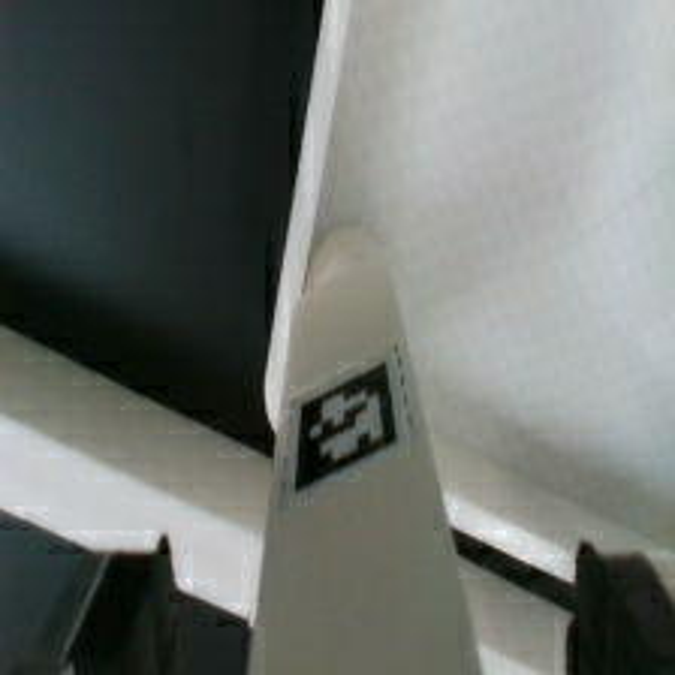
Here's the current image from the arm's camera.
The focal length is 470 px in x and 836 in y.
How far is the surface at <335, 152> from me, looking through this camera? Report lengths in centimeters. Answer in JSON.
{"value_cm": 16.3}
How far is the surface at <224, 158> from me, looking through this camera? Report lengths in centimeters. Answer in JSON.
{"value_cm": 16.5}
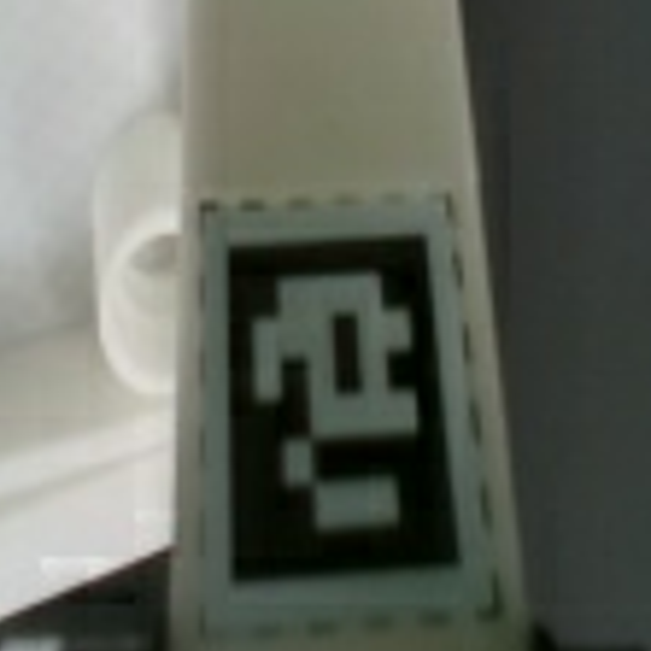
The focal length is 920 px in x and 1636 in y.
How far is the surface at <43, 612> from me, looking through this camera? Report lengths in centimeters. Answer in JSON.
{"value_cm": 27.6}
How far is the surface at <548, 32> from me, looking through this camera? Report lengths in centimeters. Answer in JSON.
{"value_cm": 25.6}
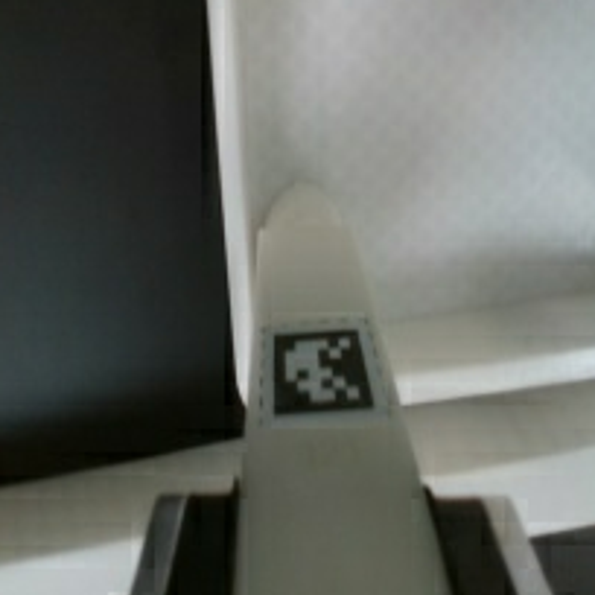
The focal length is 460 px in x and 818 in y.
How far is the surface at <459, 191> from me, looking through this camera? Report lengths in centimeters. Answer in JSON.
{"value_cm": 17.7}
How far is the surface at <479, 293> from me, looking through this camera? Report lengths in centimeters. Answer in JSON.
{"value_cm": 15.6}
